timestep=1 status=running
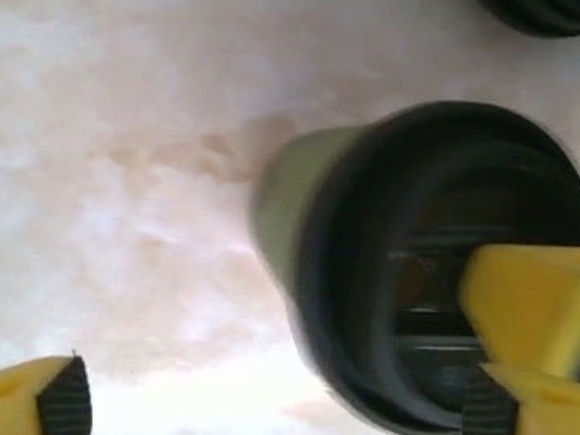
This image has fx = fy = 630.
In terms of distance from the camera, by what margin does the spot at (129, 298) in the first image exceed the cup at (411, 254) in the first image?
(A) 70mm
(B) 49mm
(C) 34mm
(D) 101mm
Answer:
D
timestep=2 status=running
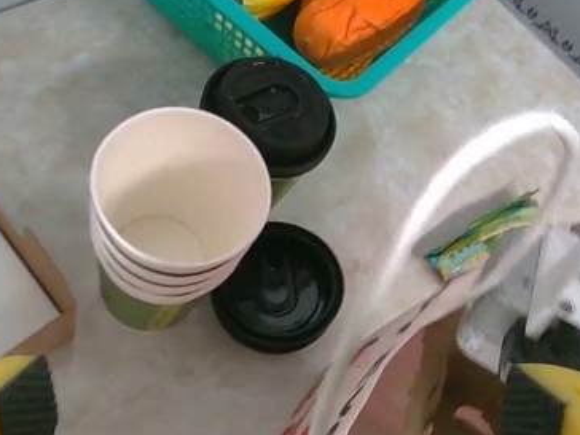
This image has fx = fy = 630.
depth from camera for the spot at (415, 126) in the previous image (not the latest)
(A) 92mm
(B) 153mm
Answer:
B
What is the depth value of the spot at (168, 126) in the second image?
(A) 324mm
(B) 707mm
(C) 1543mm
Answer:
A
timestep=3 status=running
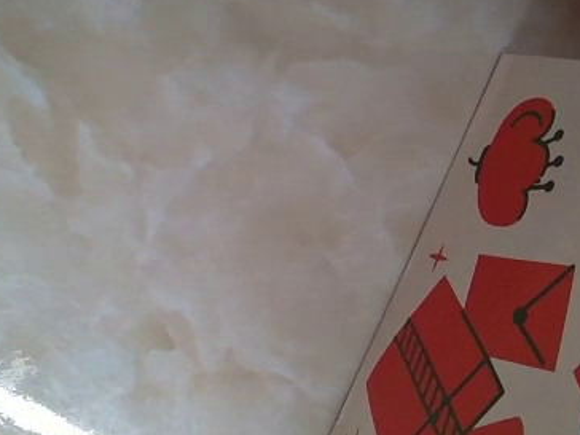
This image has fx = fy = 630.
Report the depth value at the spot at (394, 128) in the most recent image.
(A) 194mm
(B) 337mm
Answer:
A
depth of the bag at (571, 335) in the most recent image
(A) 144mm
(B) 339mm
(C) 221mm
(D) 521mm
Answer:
A
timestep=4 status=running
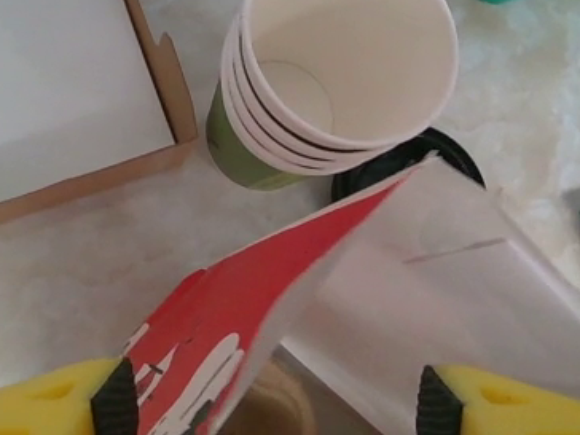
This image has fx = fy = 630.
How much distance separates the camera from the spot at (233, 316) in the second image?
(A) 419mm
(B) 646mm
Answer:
A
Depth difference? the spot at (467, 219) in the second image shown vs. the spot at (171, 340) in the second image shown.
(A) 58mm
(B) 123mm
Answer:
B
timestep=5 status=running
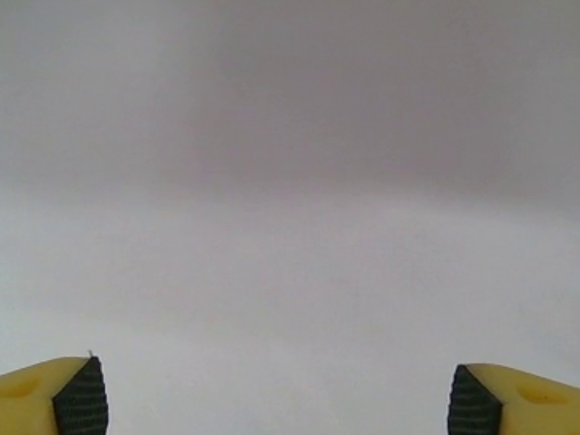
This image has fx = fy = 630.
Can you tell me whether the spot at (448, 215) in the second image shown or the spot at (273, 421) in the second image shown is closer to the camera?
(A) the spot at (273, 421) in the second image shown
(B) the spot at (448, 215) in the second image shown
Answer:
A
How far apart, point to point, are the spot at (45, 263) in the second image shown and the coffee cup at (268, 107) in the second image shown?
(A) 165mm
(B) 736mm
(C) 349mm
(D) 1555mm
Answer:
A
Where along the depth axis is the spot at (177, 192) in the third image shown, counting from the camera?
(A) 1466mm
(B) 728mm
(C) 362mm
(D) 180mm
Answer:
D
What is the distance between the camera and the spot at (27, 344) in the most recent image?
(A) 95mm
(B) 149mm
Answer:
B
